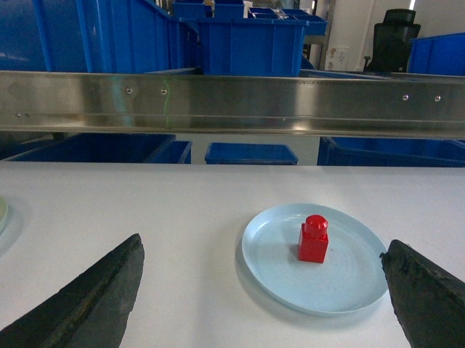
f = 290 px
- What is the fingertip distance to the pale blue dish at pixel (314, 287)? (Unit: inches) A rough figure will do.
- Distance is 10 in.
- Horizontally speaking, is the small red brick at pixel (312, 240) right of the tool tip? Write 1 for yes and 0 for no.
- 1
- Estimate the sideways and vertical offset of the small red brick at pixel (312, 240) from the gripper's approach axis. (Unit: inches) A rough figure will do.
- You'd move 3 in right and 6 in down.
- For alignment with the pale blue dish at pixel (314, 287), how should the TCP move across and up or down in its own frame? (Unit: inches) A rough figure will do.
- Move the gripper 3 in right and 8 in down.
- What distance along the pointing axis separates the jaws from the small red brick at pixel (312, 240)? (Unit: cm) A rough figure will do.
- Close to 19 cm.
